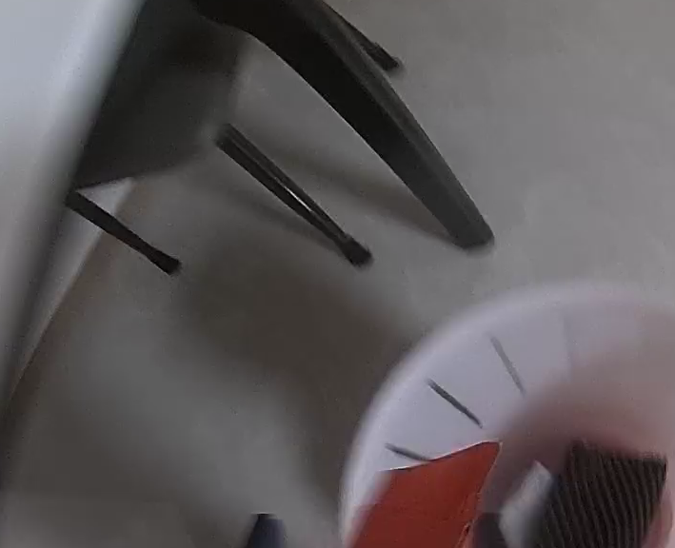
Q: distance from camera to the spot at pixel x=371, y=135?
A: 63.6 cm
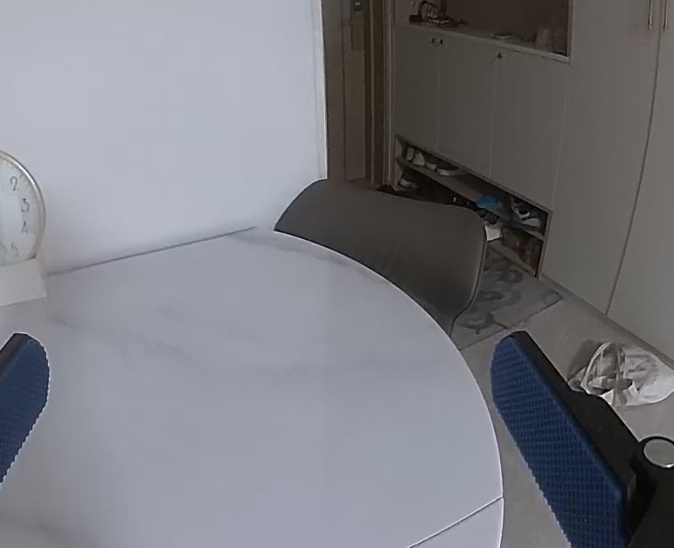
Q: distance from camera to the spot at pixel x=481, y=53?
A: 219.5 cm
